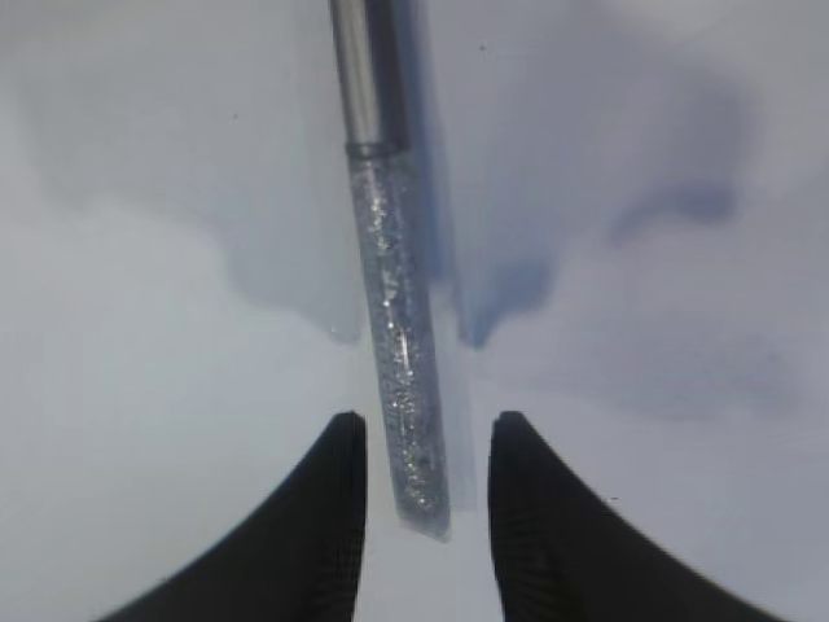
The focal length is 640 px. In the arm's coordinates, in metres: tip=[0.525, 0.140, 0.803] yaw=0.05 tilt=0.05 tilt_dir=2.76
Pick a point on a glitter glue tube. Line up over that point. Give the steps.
Glitter glue tube: pixel (395, 336)
Spot straight below the gripper: (431, 385)
Offset right in the image ≈ -0.007 m
Offset up in the image ≈ 0.011 m
Image right, in the arm's axes = (cos(yaw), sin(yaw)) = (cos(0.05), sin(0.05)) = (0.999, 0.050)
Image up, in the arm's axes = (-sin(yaw), cos(yaw)) = (-0.050, 0.999)
Move = offset right × image right + offset up × image up = -0.007 × (0.999, 0.050) + 0.011 × (-0.050, 0.999) = (-0.008, 0.011) m
New position = tip + move = (0.525, 0.140) + (-0.008, 0.011) = (0.517, 0.151) m
Length of the move = √((-0.008)² + 0.011²) = 0.014 m
Already lined up (within 0.02 m)? 0.014 < 0.02, so yes
